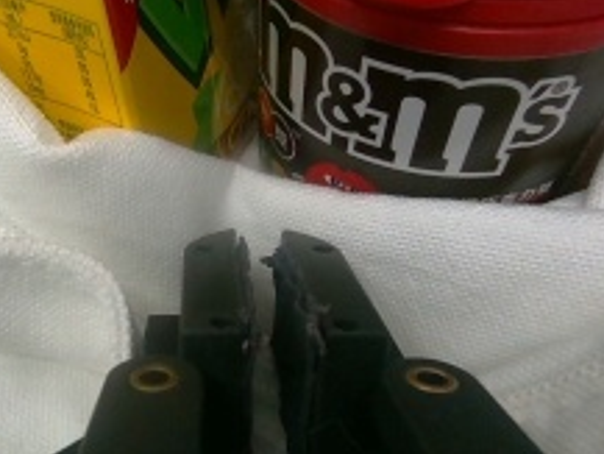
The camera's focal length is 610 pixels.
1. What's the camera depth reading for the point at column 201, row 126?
12.0 cm
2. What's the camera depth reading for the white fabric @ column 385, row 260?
9.3 cm
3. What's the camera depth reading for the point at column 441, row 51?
8.4 cm
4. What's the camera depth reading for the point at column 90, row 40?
9.2 cm
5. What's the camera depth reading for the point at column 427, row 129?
9.5 cm
